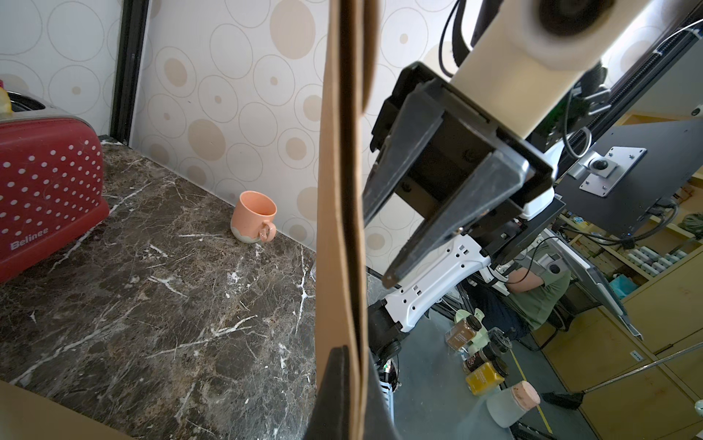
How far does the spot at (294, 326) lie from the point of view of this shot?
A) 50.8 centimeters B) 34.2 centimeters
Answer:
A)
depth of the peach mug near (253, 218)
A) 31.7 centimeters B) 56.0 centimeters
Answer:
B)
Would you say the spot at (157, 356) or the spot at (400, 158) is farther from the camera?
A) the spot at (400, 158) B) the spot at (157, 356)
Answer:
B)
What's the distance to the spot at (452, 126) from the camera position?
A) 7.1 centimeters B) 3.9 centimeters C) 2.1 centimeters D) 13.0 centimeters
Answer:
D)
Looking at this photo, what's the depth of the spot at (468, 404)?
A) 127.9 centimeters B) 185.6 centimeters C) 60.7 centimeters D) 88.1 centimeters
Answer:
C)
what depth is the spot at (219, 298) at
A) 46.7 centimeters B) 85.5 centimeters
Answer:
A)
